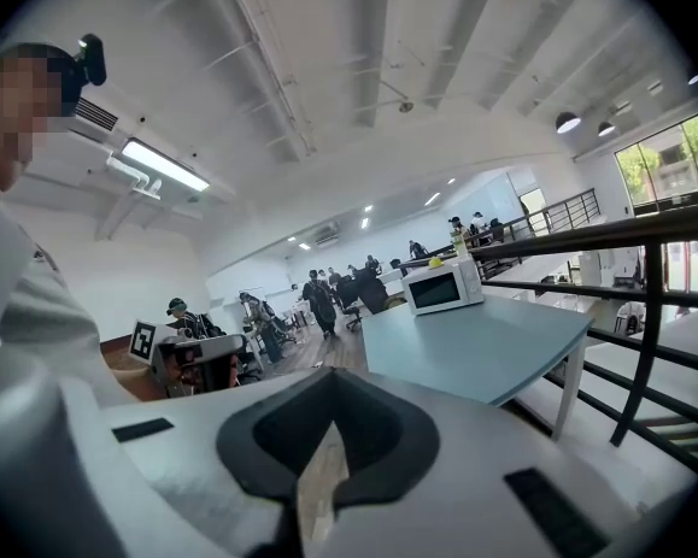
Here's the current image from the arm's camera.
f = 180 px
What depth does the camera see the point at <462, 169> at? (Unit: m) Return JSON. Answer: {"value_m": 2.90}
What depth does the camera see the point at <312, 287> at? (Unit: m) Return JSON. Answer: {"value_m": 3.79}
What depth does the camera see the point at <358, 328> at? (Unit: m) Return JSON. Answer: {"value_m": 3.96}
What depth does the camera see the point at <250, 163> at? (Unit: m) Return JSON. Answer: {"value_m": 2.42}
